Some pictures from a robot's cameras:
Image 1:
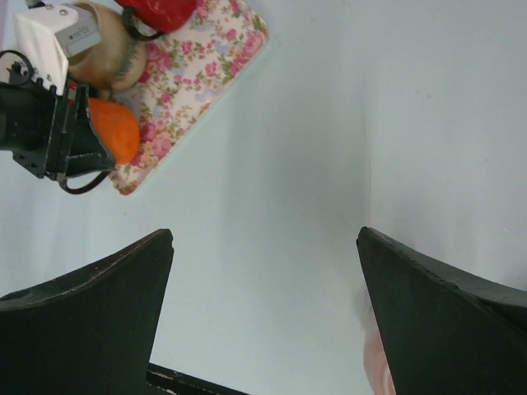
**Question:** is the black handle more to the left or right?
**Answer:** Left

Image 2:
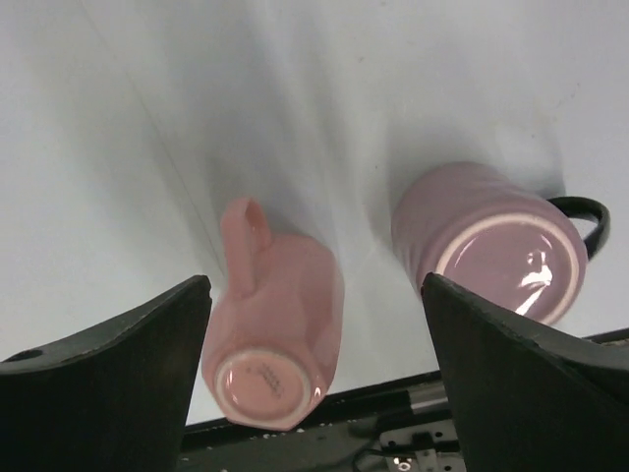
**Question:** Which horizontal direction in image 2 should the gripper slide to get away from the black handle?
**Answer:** Left

